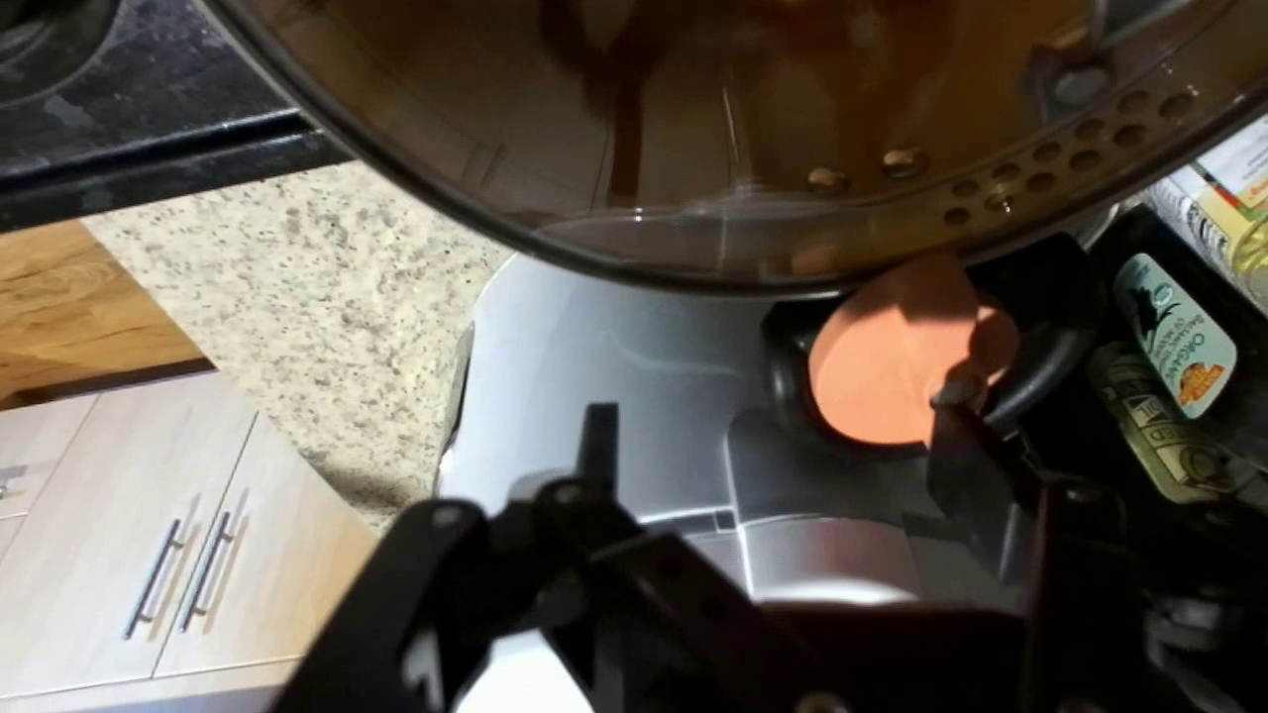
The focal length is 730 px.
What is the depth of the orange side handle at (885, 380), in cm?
18.3
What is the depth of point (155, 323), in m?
1.56
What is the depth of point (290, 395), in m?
0.47
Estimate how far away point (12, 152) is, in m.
0.29
